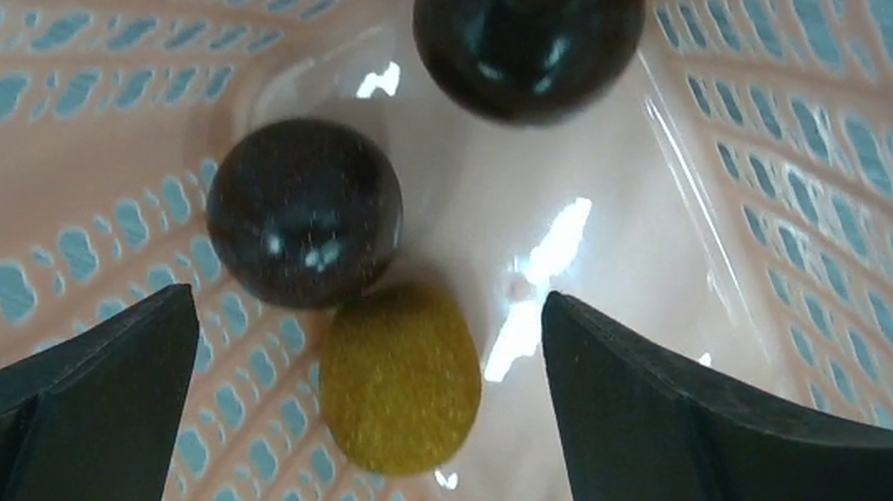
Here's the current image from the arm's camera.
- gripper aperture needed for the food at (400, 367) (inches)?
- 2.2in
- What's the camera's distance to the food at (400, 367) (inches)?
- 8.6in
